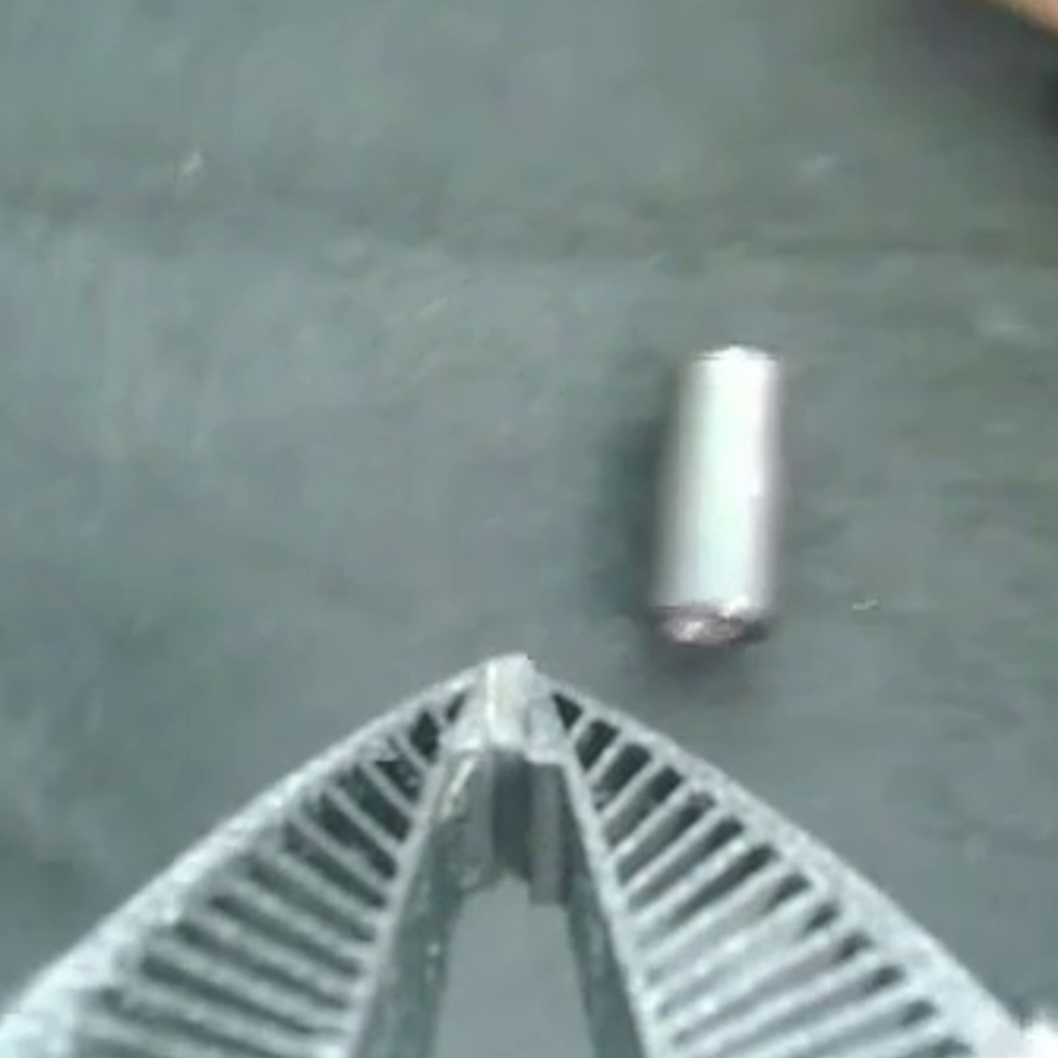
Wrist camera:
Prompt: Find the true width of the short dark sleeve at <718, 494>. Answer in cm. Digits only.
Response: 1.6

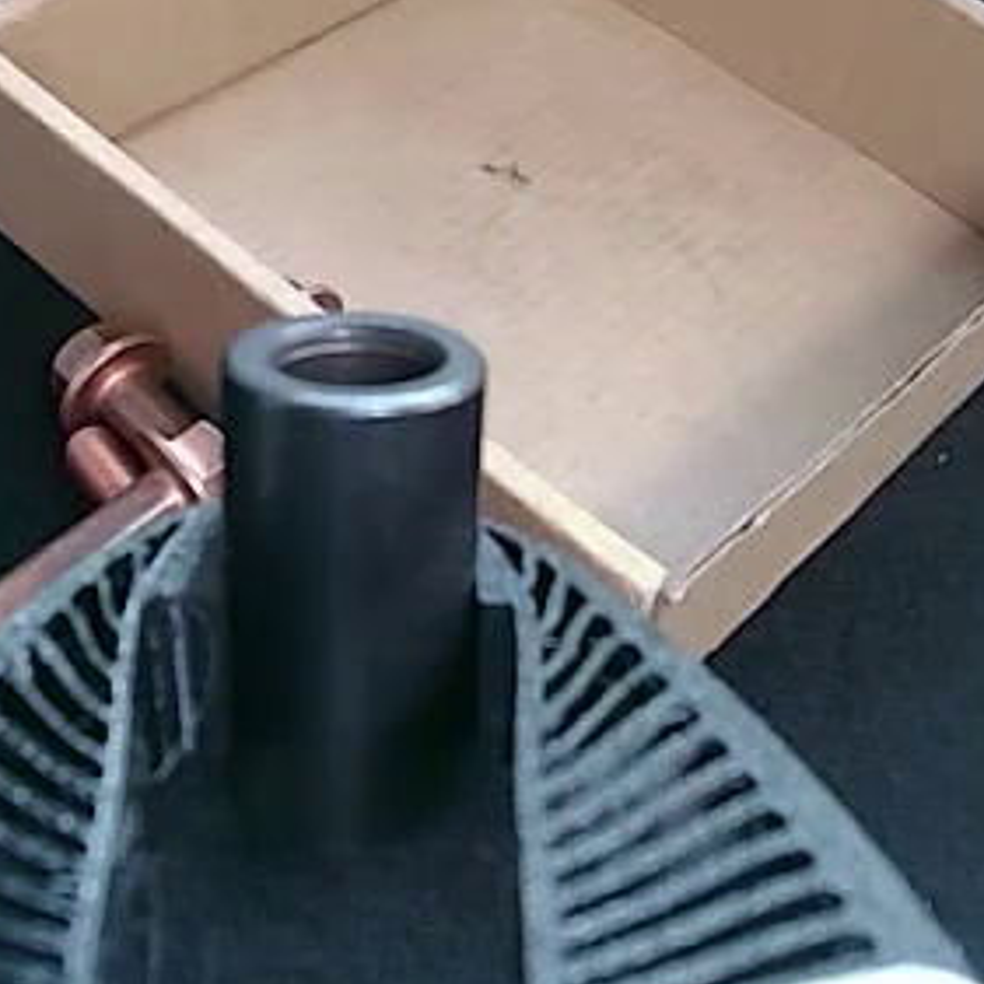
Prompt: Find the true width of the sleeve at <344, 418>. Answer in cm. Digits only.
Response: 1.8

